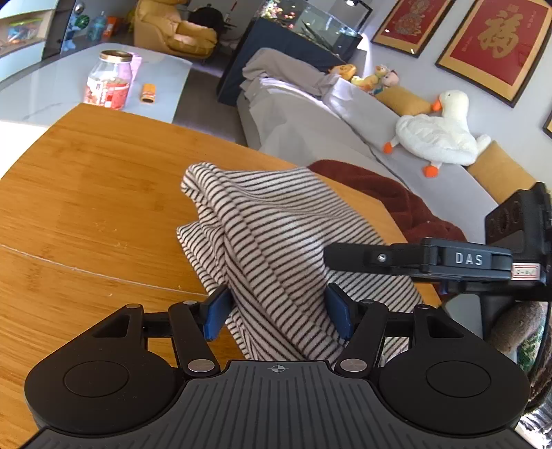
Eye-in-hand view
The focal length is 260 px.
pixel [353, 53] distance from lens (inches):
81
distance between pixel [93, 261] and pixel [422, 106] (inches):
68
wooden table (x, y):
[86, 193]
